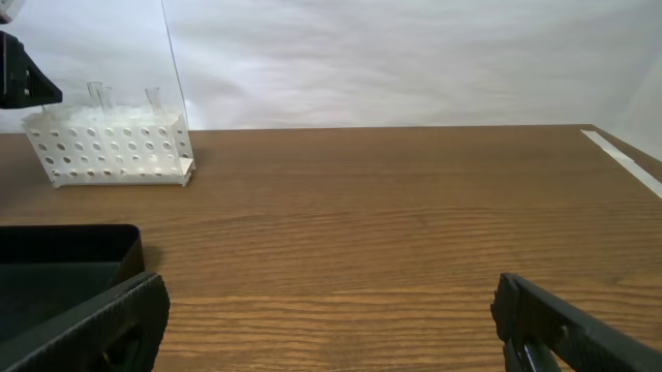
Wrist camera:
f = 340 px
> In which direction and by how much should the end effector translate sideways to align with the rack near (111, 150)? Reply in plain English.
That's 28.9 centimetres to the left.
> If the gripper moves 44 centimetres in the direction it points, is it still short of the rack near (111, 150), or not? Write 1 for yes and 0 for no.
0
